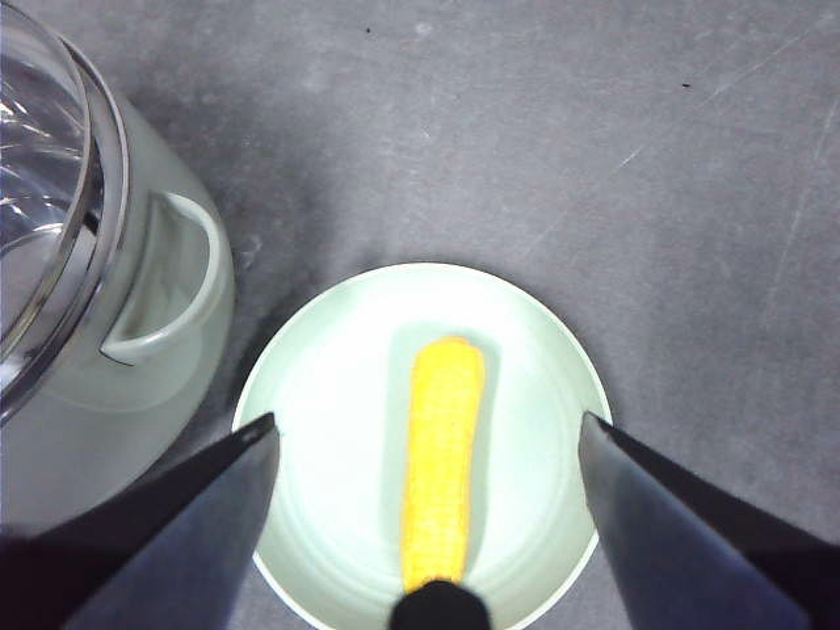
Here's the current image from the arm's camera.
In the left-right direction, the lid seen at <45, 131> is displaced from the claw by 21.0 cm left.
The arm's lateral step to align the jaws with the corn seen at <448, 377> is 0.9 cm right.
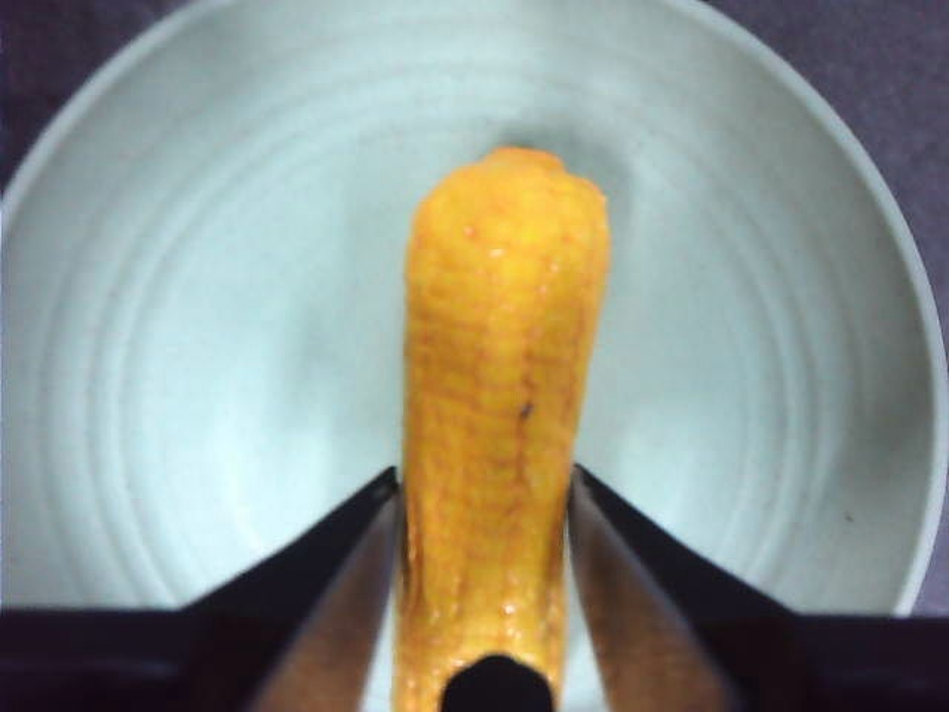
In the left-right direction, the plate seen at <209, 214> is displaced from the claw by 5.9 cm left.
The arm's lateral step to align the jaws with the yellow corn seen at <509, 248> is 0.4 cm right.
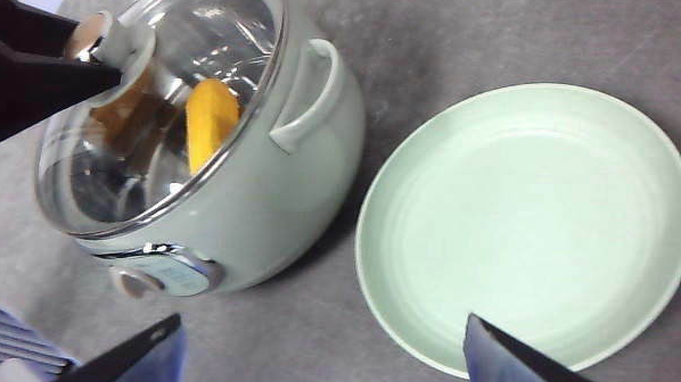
In the left-right direction, the lid seen at <113, 158> is displaced from the claw by 18.8 cm left.
The arm's lateral step to align the jaws with the plate seen at <525, 213> is 13.0 cm right.
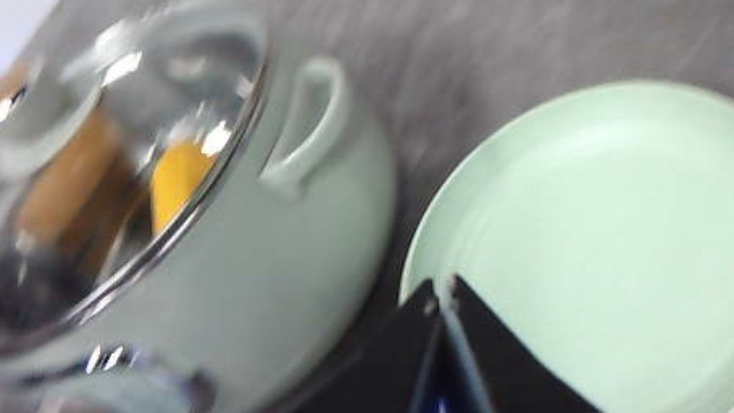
In the left-right direction, the lid seen at <105, 149> is displaced from the claw by 22.8 cm left.
The arm's lateral step to align the jaws with the plate seen at <633, 223> is 9.3 cm right.
